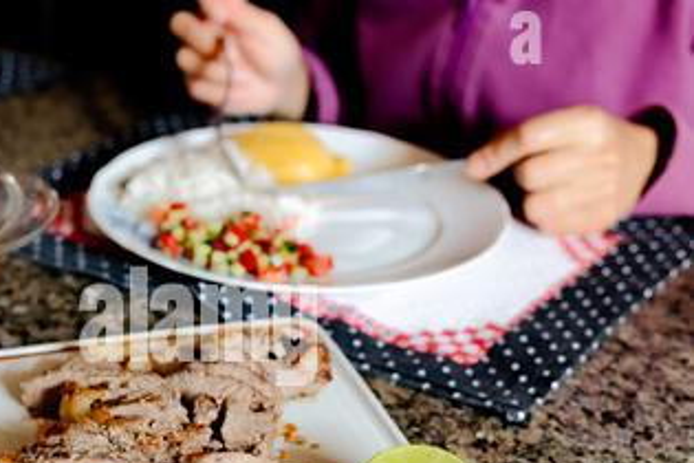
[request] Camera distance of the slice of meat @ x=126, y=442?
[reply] About 32.1 inches.
